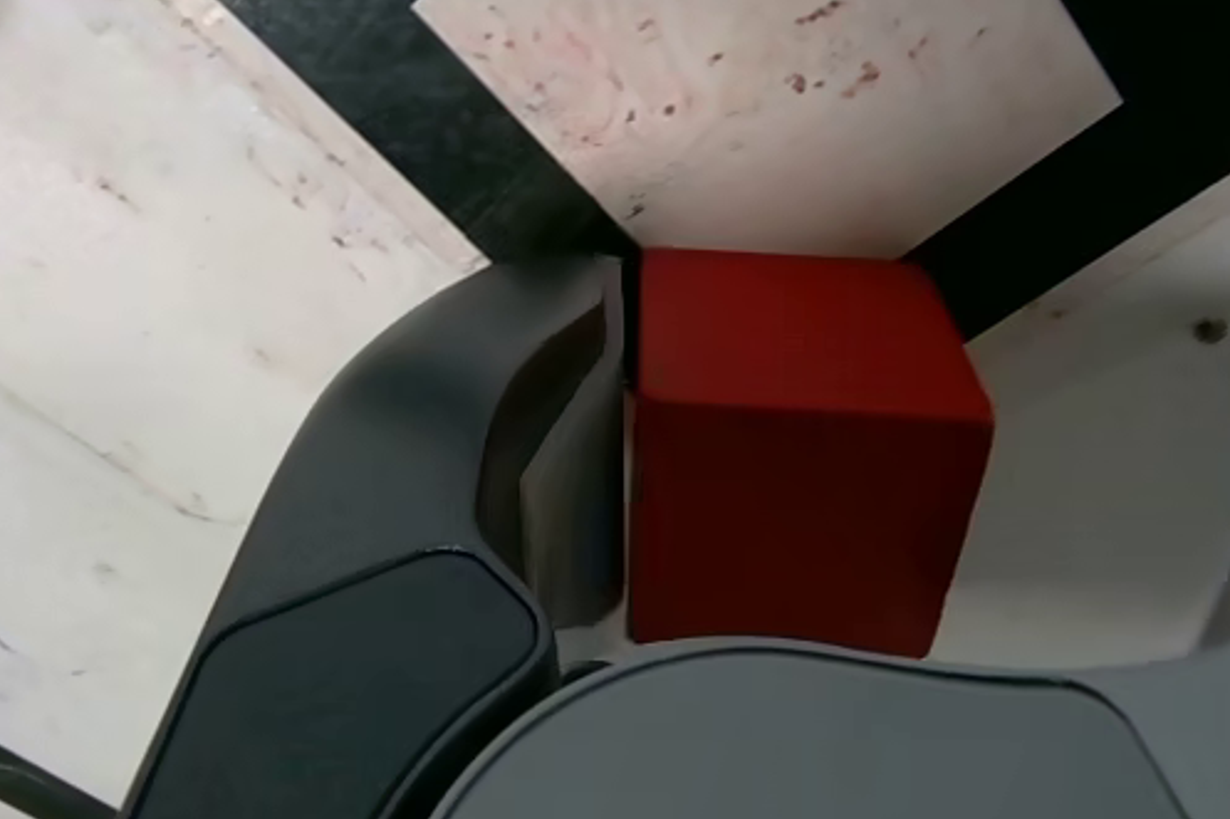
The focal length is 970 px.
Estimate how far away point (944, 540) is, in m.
0.115
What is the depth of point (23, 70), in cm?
13.1
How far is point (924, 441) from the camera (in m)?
0.108
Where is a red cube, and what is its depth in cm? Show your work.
Position in the image: (798, 444)
Opposite edges: (632, 444), (985, 463)
Span in the image = √((985 - 632)² + (463 - 444)²) = 354 px
Real span ≈ 4.0 cm
Depth = focal length × real span / span in the image = 970 × 4.0 / 354 = 11.0 cm
